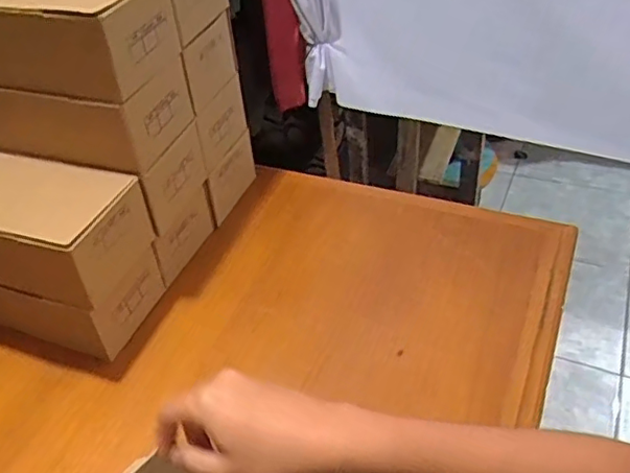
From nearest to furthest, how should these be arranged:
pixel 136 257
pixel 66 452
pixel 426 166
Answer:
1. pixel 66 452
2. pixel 136 257
3. pixel 426 166

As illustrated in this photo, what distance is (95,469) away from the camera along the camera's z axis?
0.656 m

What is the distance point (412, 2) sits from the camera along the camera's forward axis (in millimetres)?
1259

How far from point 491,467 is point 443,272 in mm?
480

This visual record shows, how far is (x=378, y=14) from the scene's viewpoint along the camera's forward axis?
1.327m

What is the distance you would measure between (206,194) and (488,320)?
42.6 centimetres

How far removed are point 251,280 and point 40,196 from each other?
11.77 inches

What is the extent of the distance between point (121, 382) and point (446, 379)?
1.302ft

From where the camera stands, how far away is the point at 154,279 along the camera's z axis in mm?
803

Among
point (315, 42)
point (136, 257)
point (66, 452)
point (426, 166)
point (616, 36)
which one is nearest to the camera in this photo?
point (66, 452)

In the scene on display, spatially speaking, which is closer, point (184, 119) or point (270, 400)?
point (270, 400)

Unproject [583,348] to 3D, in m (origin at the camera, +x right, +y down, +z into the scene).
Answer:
(0.694, 0.292, 1.642)

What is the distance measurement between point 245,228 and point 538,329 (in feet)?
1.409

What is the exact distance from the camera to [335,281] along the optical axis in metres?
0.823

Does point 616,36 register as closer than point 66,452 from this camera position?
No

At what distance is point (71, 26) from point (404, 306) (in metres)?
0.510

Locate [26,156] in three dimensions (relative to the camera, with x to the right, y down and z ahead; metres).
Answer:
(-0.379, -0.105, 0.769)

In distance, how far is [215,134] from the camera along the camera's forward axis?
0.865 meters

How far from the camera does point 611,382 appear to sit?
1.563 m

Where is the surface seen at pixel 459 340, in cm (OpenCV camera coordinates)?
(17.8, 13.1, 77.5)

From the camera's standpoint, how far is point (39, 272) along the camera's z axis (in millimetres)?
665

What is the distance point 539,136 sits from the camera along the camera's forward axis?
1.163 metres

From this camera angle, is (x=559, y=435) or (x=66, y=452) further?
(x=66, y=452)
